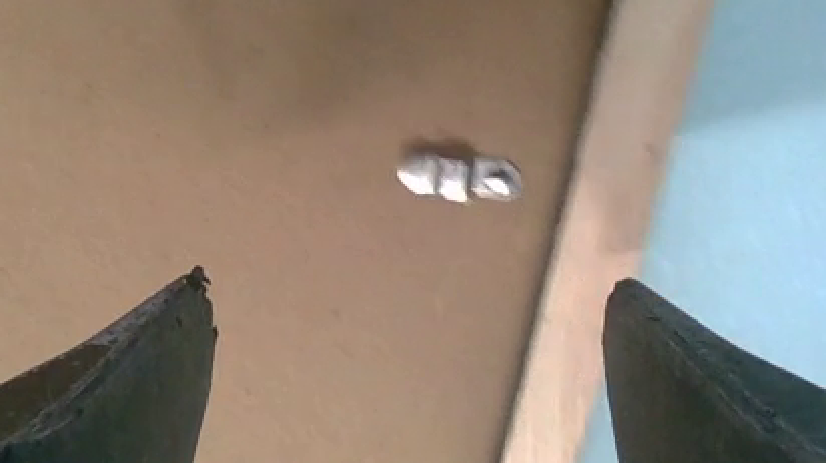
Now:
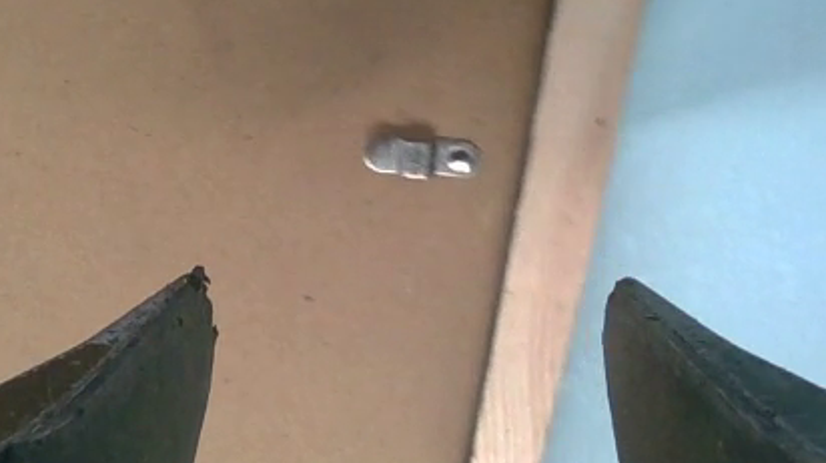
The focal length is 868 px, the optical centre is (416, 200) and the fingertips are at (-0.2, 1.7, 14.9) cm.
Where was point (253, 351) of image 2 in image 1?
[277, 363]
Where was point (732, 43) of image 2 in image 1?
[786, 66]
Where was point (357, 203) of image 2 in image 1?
[389, 220]
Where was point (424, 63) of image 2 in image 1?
[464, 79]
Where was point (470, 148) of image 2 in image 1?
[510, 169]
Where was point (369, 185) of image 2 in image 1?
[403, 202]
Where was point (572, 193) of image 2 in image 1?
[615, 220]
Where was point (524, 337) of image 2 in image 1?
[558, 362]
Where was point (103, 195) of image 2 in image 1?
[123, 201]
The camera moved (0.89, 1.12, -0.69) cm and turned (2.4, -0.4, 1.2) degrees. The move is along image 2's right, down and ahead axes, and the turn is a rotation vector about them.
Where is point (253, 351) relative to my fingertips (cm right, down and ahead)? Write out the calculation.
In image 1: (277, 363)
Lens distortion: small
Corrected for the turn = (277, 363) rotated by (-2.4, 0.4, -1.2) degrees = (286, 404)
Disparity in y = 404 - 351 = 53 px
Pixels from centre = 404 - 200 = 204 px
Depth = (focal length · move down - pixels from centre · move ahead) / disparity = (868 · 1.12 - 204 · (-0.69)) / 53 = (972.16 - (-140.76)) / 53 = 1112.92 / 53 = 21.0 cm
Right of the camera = (x - centre x) · depth / focal length = (253 - 416) · 21.0 / 868 = -3.9 cm
Down from the camera = (y - centre y) · depth / focal length = (351 - 200) · 21.0 / 868 = 3.7 cm
From the fingertips = (right, down, depth) - fingertips = (-3.9, 3.7, 21.0) - (-0.2, 1.7, 14.9) = (-3.7, 2.0, 6.1) cm
Would closing now pinch that exact spot? no
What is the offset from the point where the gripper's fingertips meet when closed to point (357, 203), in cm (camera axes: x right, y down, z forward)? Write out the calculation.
In image 1: (389, 220)
Lens distortion: small
Corrected for the turn = (389, 220) rotated by (-2.4, 0.4, -1.2) degrees = (396, 257)
Disparity in y = 257 - 203 = 54 px
Pixels from centre = 257 - 200 = 57 px
Depth = (focal length · move down - pixels from centre · move ahead) / disparity = (868 · 1.12 - 57 · (-0.69)) / 54 = (972.16 - (-39.33)) / 54 = 1011.49 / 54 = 18.7 cm
Right of the camera = (x - centre x) · depth / focal length = (357 - 416) · 18.7 / 868 = -1.3 cm
Down from the camera = (y - centre y) · depth / focal length = (203 - 200) · 18.7 / 868 = 0.1 cm
From the fingertips = (right, down, depth) - fingertips = (-1.3, 0.1, 18.7) - (-0.2, 1.7, 14.9) = (-1.1, -1.6, 3.8) cm
Would closing now pinch that exact spot? no
